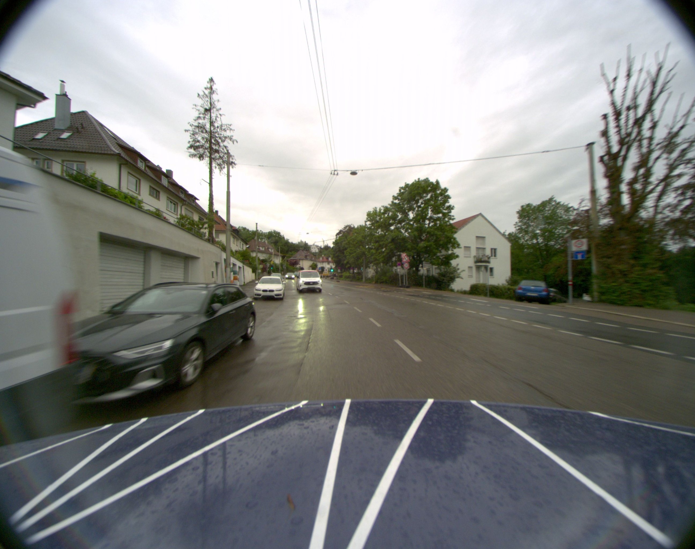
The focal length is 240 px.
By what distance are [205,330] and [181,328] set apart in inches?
16.6

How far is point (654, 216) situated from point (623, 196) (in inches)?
79.0

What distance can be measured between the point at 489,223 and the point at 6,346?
129 feet

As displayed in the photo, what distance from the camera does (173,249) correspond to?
35.3 feet

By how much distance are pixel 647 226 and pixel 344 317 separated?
14.7m

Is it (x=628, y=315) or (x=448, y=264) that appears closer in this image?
(x=628, y=315)

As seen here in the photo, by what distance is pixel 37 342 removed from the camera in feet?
5.70

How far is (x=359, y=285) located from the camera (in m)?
31.5

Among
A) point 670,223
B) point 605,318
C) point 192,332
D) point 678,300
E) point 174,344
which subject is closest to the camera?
point 174,344

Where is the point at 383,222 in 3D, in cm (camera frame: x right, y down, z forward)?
(407, -638, 2841)

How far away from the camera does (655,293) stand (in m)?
11.1

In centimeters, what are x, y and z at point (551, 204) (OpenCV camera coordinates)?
(3130, -1119, 3762)

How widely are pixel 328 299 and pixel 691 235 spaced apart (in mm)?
18818

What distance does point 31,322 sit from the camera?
1707mm

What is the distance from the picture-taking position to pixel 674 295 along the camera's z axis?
12702mm

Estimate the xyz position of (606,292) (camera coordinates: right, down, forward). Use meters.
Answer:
(12.94, 0.74, 12.24)

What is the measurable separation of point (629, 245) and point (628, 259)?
74.5 inches

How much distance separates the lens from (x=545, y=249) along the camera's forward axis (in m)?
37.3

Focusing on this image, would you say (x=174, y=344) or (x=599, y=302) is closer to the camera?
(x=174, y=344)

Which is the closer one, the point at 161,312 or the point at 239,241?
the point at 161,312

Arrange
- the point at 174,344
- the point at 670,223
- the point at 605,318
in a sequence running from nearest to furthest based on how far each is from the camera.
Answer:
1. the point at 174,344
2. the point at 605,318
3. the point at 670,223

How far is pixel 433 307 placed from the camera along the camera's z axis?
11761 mm

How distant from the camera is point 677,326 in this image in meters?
7.19
